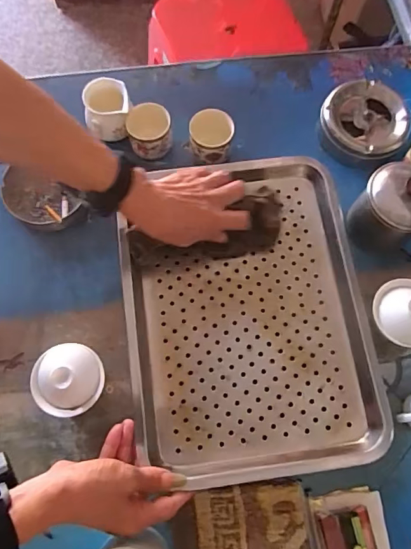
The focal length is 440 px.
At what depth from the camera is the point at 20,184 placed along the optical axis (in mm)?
615

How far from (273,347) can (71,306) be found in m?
0.265

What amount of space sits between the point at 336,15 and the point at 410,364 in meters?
1.110

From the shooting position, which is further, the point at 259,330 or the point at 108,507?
the point at 259,330

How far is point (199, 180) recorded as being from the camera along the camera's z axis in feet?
1.719

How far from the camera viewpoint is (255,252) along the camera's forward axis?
568 mm

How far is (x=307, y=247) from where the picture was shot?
22.53 inches

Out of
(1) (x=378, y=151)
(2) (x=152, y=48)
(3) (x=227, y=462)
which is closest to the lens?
(3) (x=227, y=462)

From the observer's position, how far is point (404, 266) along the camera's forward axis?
22.84 inches

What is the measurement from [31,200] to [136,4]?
1.316 m

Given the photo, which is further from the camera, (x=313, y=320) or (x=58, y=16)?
(x=58, y=16)

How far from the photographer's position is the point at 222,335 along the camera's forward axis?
1.757 ft

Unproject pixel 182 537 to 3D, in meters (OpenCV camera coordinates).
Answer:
(-0.025, 0.292, 0.488)

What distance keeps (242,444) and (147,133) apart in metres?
0.411

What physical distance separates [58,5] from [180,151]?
4.471ft

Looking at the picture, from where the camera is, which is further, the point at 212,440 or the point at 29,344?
the point at 29,344

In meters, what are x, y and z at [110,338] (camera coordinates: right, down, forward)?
(-0.121, 0.081, 0.560)

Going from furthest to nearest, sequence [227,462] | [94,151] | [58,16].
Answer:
1. [58,16]
2. [227,462]
3. [94,151]

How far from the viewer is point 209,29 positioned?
1009mm

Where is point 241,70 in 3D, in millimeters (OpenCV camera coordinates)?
(55, -316, 678)

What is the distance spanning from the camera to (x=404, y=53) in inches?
27.72

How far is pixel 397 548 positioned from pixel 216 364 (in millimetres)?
290

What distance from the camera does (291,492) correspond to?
489mm
